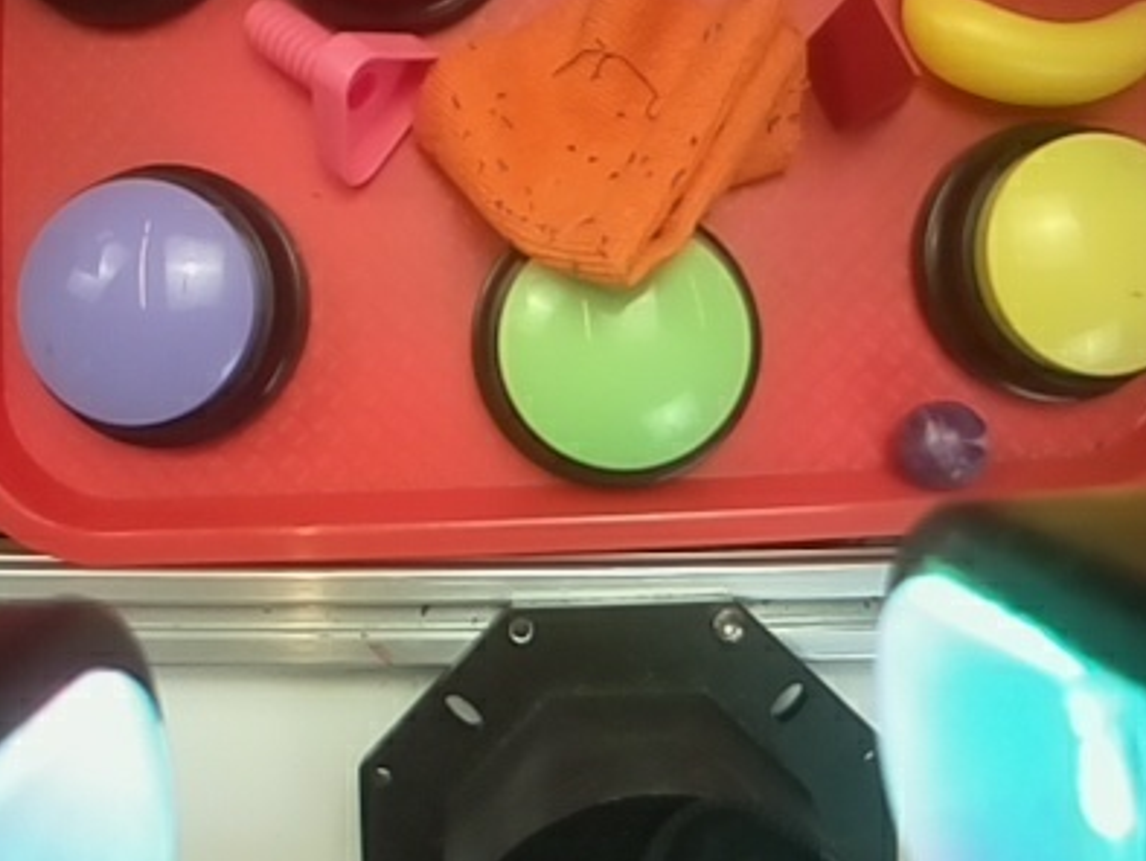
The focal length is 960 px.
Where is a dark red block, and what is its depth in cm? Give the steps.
Location: (859, 59)
Endpoints: (826, 16), (885, 117)
Span in the image = √((885 − 826)² + (117 − 16)²) = 117 px
Actual span ≈ 3.4 cm
Distance from the camera = focal length × actual span ÷ span in the image = 960 × 3.4 ÷ 117 = 27.9 cm
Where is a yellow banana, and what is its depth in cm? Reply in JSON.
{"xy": [1036, 50], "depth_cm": 28.3}
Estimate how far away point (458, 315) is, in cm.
29.9
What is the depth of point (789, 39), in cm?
26.4
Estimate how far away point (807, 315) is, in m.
0.300
